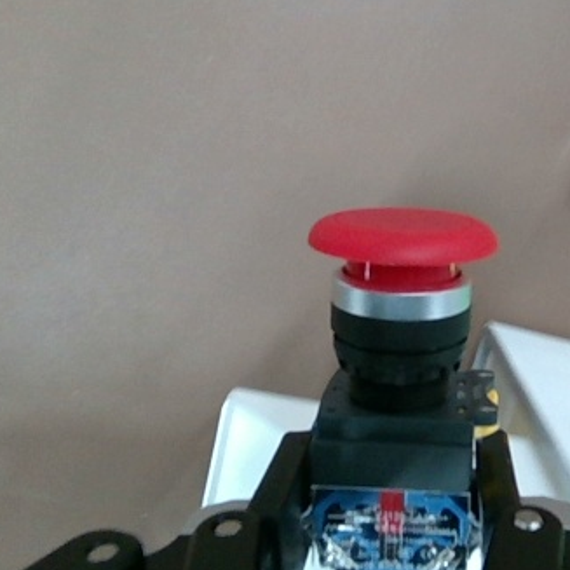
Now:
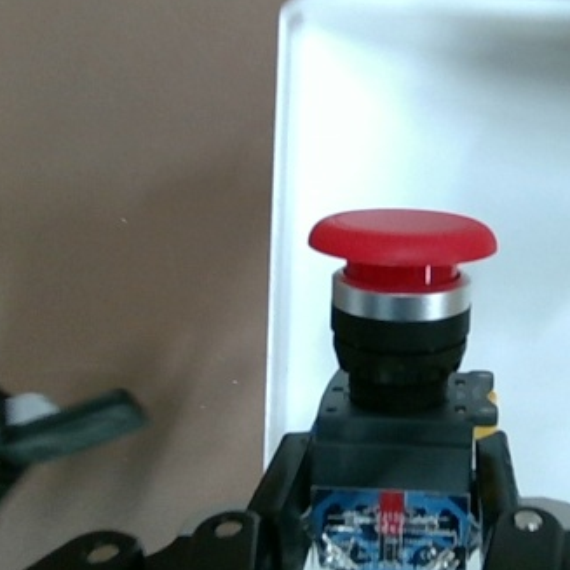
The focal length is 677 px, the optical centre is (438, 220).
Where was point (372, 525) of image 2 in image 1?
moved
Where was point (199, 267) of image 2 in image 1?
[130, 432]
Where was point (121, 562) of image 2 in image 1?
on the gripper
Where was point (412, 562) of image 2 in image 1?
moved
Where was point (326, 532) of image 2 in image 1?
moved
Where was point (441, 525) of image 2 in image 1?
moved
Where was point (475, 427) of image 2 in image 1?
on the gripper
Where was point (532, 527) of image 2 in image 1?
on the gripper
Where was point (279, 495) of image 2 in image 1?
on the gripper
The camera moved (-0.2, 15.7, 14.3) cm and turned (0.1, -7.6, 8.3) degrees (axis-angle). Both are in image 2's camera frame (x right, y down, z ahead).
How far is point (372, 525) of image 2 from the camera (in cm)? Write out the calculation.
In image 1: it moved, so can't triangulate
Estimated depth ≈ 13.5 cm
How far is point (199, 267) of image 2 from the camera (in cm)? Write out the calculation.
In image 1: (130, 432)
Lens distortion: small
Corrected for the turn = (130, 432) rotated by (-0.1, 7.6, -8.3) degrees = (264, 458)
Shift in y = 458 - 267 = 191 px
Pixels from centre = 458 - 220 = 238 px
Depth = (focal length × move down - pixels from centre × move ahead) / shift = (677 × 15.7 - 238 × 14.3) / 191 = (10628.9 - 3403.4) / 191 = 7225.5 / 191 = 37.8 cm
